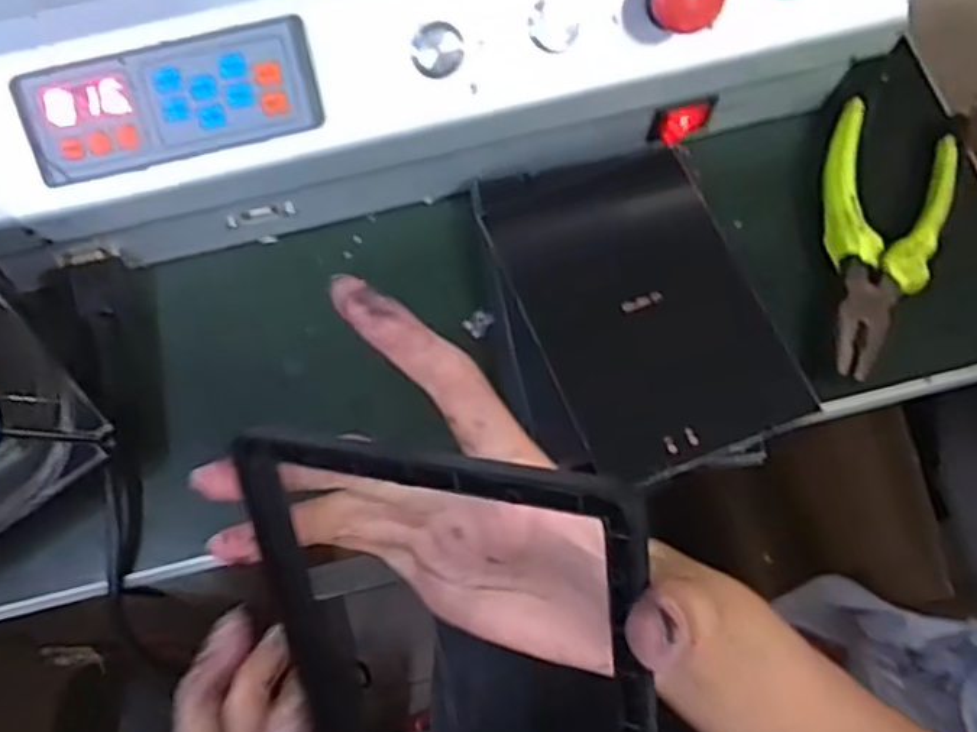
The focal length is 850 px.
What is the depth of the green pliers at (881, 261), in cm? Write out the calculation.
Edge pixels: (939, 138), (861, 382)
Actual size across the view ≈ 12.1 cm
Apparent size = √((939 − 861)² + (382 − 138)²) = 256 px
Depth = focal length × actual size / apparent size = 850 × 12.1 / 256 = 40.2 cm
